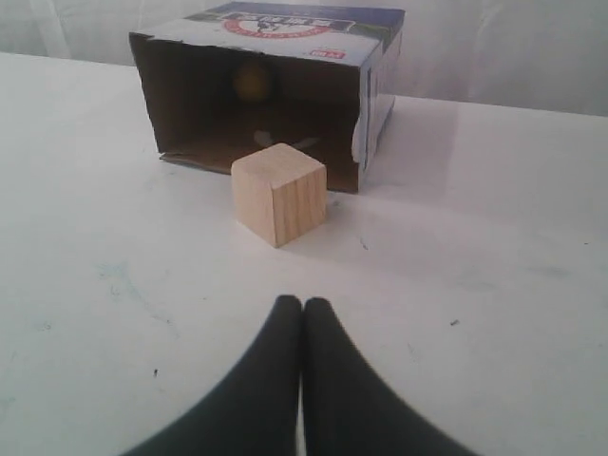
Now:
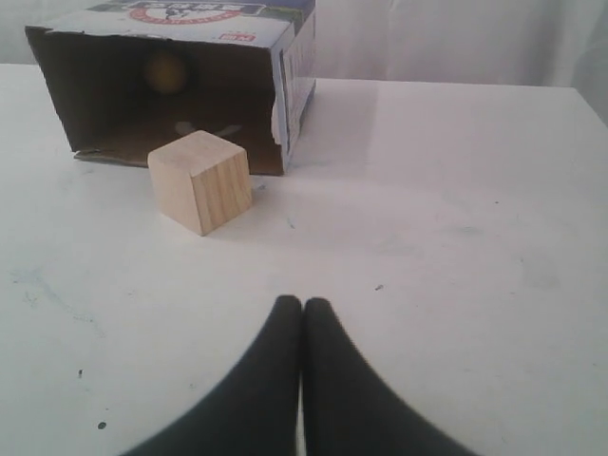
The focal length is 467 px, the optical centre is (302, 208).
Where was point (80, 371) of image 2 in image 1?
[155, 371]
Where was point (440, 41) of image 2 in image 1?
[530, 65]
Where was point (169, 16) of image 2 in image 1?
[261, 29]
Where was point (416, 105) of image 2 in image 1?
[500, 131]
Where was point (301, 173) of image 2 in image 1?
[376, 192]
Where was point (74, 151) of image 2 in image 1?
[160, 152]
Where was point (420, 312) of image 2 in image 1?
[498, 353]
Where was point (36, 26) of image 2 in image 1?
[139, 32]
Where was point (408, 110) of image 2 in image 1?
[492, 135]
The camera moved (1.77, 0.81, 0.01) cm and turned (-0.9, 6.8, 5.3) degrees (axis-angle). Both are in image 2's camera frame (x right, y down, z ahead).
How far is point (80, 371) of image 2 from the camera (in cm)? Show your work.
In image 1: (155, 371)
Lens distortion: small
Corrected for the turn = (155, 371) rotated by (0.9, -6.8, -5.3) degrees = (109, 386)
Shift in x = 109 − 80 = 29 px
Pixels from centre = 109 − 302 = -193 px
Depth = (focal length × move right − pixels from centre × move ahead) ÷ shift = (467 × 1.77 − (-193) × 0.01) ÷ 29 = (826.59 − (-1.93)) ÷ 29 = 828.52 ÷ 29 = 28.6 cm
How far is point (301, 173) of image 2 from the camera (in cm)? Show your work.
In image 1: (376, 192)
Lens distortion: small
Corrected for the turn = (376, 192) rotated by (0.9, -6.8, -5.3) degrees = (318, 181)
Shift in x = 318 − 301 = 17 px
Pixels from centre = 318 − 302 = 16 px
Depth = (focal length × move right − pixels from centre × move ahead) ÷ shift = (467 × 1.77 − 16 × 0.01) ÷ 17 = (826.59 − 0.16) ÷ 17 = 826.43 ÷ 17 = 48.6 cm
